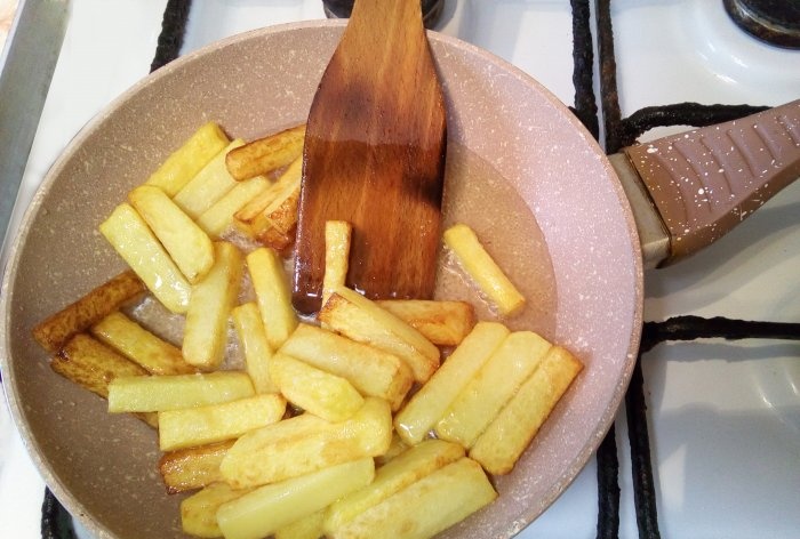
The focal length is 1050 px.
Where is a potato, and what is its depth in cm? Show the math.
Pixel: (306, 445)
Edge pixels: (220, 468), (391, 423)
Size in pixels = sqrt((391 - 220)**2 + (468 - 423)**2) = 177 px
True size ~ 7.2 cm
Distance = focal length * true size / size in pixels = 1050 * 7.2 / 177 = 42.7 cm
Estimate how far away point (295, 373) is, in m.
0.438
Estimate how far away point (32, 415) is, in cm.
43.7
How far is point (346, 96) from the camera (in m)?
0.490
